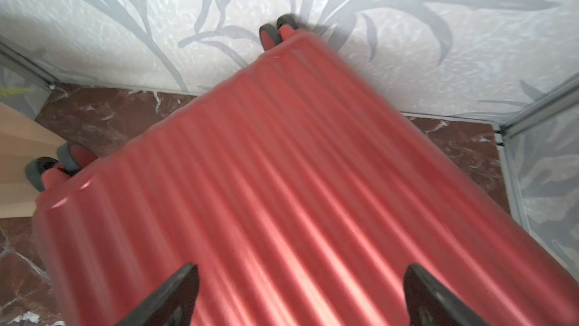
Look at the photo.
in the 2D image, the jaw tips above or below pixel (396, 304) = above
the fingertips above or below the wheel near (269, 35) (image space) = below
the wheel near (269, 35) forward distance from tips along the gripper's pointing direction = 33.1cm
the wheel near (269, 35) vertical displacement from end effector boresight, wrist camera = 8.6cm up
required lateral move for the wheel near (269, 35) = left
